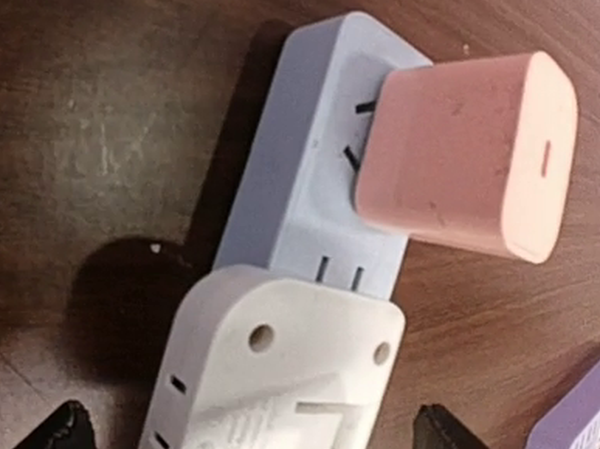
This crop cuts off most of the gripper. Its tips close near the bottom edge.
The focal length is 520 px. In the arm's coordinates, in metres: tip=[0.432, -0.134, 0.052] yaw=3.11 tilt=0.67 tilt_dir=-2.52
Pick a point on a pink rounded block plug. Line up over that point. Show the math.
Pink rounded block plug: pixel (465, 152)
Where the gripper would land: (252, 434)
Error right in the picture ≈ 0.040 m
Error up in the picture ≈ 0.054 m
Picture right, in the arm's axes = (cos(yaw), sin(yaw)) = (cos(3.11), sin(3.11)) = (-1.000, 0.032)
Picture up, in the arm's axes = (-sin(yaw), cos(yaw)) = (-0.032, -1.000)
Move = error right · picture right + error up · picture up = 0.040 · (-1.000, 0.032) + 0.054 · (-0.032, -1.000) = (-0.042, -0.053) m
Target = tip + move = (0.432, -0.134) + (-0.042, -0.053) = (0.390, -0.187) m
Distance to move = √((-0.042)² + (-0.053)²) = 0.068 m
Lined up before the move (within 0.02 m)? 0.068 ≥ 0.02, so no
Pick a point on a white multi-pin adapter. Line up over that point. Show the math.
White multi-pin adapter: pixel (272, 412)
Where the gripper would land: (252, 434)
Error right in the picture ≈ 0.004 m
Error up in the picture ≈ 0.004 m
Picture right, in the arm's axes = (cos(yaw), sin(yaw)) = (cos(3.11), sin(3.11)) = (-1.000, 0.032)
Picture up, in the arm's axes = (-sin(yaw), cos(yaw)) = (-0.032, -1.000)
Move = error right · picture right + error up · picture up = 0.004 · (-1.000, 0.032) + 0.004 · (-0.032, -1.000) = (-0.004, -0.004) m
Target = tip + move = (0.432, -0.134) + (-0.004, -0.004) = (0.428, -0.138) m
Distance to move = √((-0.004)² + (-0.004)²) = 0.006 m
Lined up before the move (within 0.02 m)? 0.006 < 0.02, so yes
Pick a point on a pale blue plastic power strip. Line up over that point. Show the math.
Pale blue plastic power strip: pixel (289, 163)
Where the gripper would land: (252, 434)
Error right in the picture ≈ 0.022 m
Error up in the picture ≈ 0.052 m
Picture right, in the arm's axes = (cos(yaw), sin(yaw)) = (cos(3.11), sin(3.11)) = (-1.000, 0.032)
Picture up, in the arm's axes = (-sin(yaw), cos(yaw)) = (-0.032, -1.000)
Move = error right · picture right + error up · picture up = 0.022 · (-1.000, 0.032) + 0.052 · (-0.032, -1.000) = (-0.024, -0.051) m
Target = tip + move = (0.432, -0.134) + (-0.024, -0.051) = (0.408, -0.185) m
Distance to move = √((-0.024)² + (-0.051)²) = 0.056 m
Lined up before the move (within 0.02 m)? 0.056 ≥ 0.02, so no
